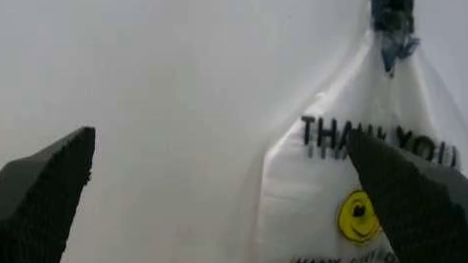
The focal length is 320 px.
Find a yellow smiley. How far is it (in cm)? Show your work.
Location: (359, 226)
Edges: (346, 198), (368, 241)
Apparent size = √((368 - 346)² + (241 - 198)²) = 48 px
Actual size ≈ 6.7 cm
Depth = focal length × actual size / apparent size = 320 × 6.7 / 48 = 44.7 cm
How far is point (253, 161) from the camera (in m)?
0.47
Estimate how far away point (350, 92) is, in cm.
43.2
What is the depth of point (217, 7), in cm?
43.2
